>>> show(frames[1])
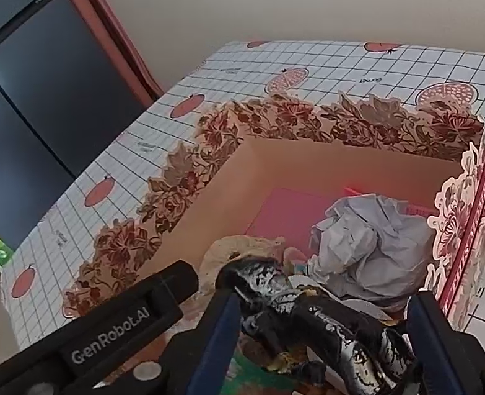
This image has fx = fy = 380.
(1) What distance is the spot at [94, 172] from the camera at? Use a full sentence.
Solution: The depth of the spot at [94, 172] is 700 millimetres.
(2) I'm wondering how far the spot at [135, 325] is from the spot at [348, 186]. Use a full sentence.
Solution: A straight line from the spot at [348, 186] to the spot at [135, 325] would be 242 millimetres long.
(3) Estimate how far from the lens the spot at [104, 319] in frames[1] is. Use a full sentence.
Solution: The range from the camera to the spot at [104, 319] in frames[1] is 107 millimetres.
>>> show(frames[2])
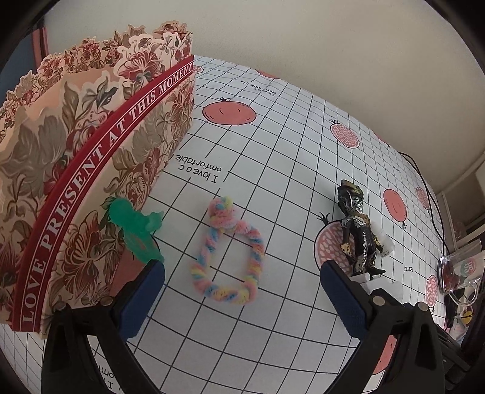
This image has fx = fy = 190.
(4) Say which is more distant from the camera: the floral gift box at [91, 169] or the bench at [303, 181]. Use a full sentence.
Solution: Of the pair the floral gift box at [91, 169] and the bench at [303, 181], the one farther out is the bench.
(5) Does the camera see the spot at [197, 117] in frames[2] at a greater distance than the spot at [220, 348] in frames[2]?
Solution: yep
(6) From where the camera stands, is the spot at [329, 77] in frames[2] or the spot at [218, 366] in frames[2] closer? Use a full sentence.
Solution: Between the spot at [329, 77] in frames[2] and the spot at [218, 366] in frames[2], the lens is nearest to the spot at [218, 366] in frames[2].
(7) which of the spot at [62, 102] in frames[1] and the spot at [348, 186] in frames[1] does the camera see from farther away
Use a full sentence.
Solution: Of the spot at [62, 102] in frames[1] and the spot at [348, 186] in frames[1], the one sitting further away is the spot at [62, 102] in frames[1].
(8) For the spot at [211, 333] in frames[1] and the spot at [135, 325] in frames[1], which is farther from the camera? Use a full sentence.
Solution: From the camera's viewpoint, the farther of the spot at [211, 333] in frames[1] and the spot at [135, 325] in frames[1] is the spot at [135, 325] in frames[1].
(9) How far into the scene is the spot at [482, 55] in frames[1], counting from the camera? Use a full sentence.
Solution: The image puts the spot at [482, 55] in frames[1] at a depth of 383 millimetres.
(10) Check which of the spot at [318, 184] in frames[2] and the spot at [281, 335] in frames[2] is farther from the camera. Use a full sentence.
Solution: Out of the spot at [318, 184] in frames[2] and the spot at [281, 335] in frames[2], the one further from the camera is the spot at [318, 184] in frames[2].
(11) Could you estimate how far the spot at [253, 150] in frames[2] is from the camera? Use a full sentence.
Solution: The spot at [253, 150] in frames[2] sits 200 millimetres from the camera.
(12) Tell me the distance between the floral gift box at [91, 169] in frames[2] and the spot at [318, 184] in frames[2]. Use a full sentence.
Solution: Between the floral gift box at [91, 169] in frames[2] and the spot at [318, 184] in frames[2], the distance is 209 millimetres.
